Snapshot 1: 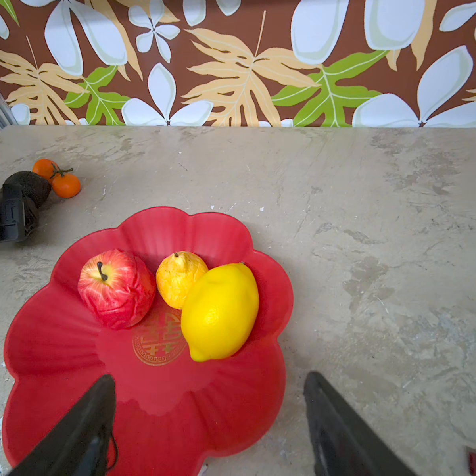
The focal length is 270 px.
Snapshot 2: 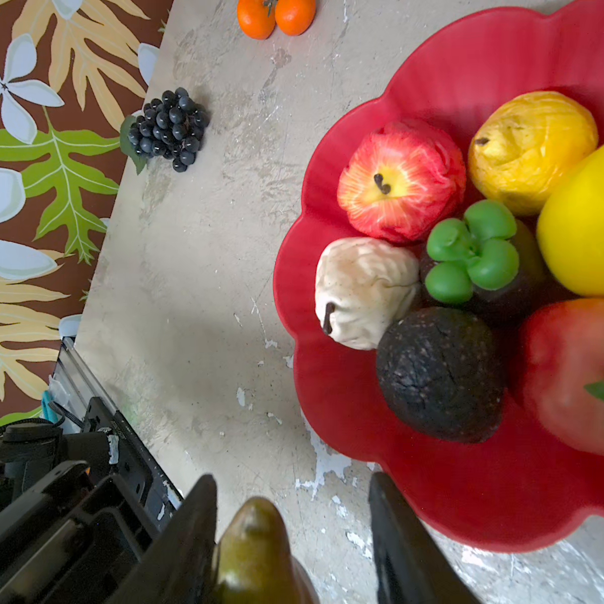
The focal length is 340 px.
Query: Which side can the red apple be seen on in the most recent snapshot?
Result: Right
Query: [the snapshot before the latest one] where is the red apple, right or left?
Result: Left
